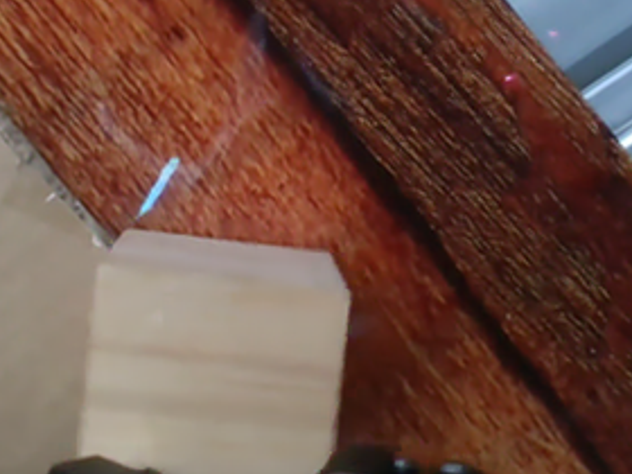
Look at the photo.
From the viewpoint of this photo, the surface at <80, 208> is 295 millimeters away.
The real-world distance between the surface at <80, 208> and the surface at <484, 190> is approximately 119 millimeters.
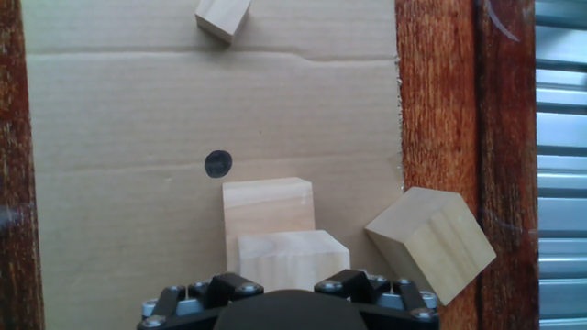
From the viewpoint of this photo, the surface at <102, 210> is 317 millimeters away.
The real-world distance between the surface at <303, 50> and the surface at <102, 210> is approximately 200 millimeters.
